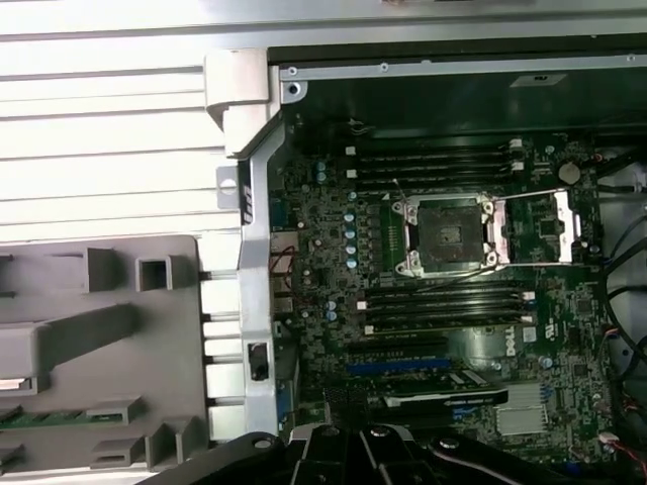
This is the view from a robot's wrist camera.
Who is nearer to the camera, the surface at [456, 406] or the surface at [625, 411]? the surface at [456, 406]
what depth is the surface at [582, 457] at 356 mm
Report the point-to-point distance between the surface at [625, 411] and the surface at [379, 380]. 233 mm
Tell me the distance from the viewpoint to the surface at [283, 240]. 333 mm
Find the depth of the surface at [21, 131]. 381 mm
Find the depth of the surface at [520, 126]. 359 mm
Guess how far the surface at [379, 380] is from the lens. 336 mm
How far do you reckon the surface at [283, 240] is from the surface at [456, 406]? 183 mm
